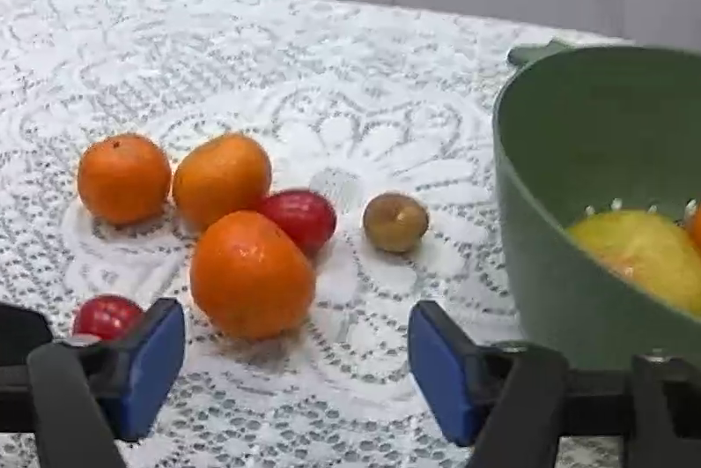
Q1. If the green bowl seen at x=563, y=269 were pushed to the right in the image, would it end up nearer the photo's centre?
A1. no

Q2. Reading the photo right to left like a line of Arabic text, do you come to the green bowl seen at x=563, y=269 after or before the photo's centre?
A2. before

